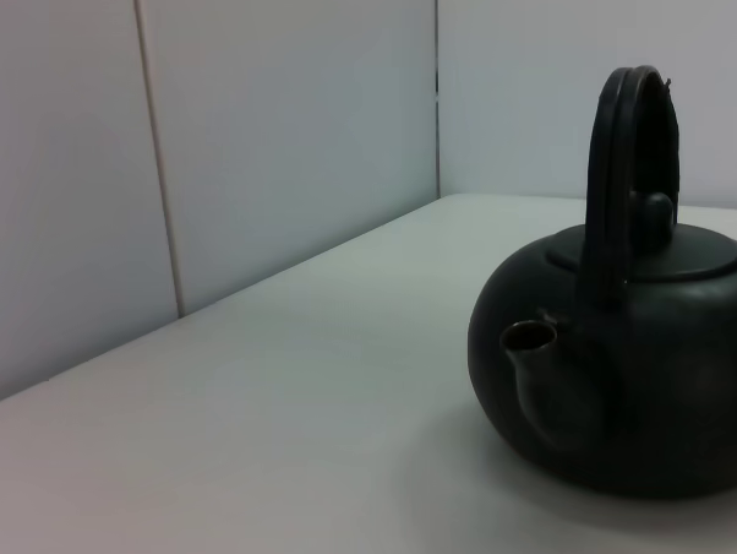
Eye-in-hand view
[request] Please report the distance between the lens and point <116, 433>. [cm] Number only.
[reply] 35.9
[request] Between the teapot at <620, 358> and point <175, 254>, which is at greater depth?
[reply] point <175, 254>
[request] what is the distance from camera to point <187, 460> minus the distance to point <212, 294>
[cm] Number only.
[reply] -19.9
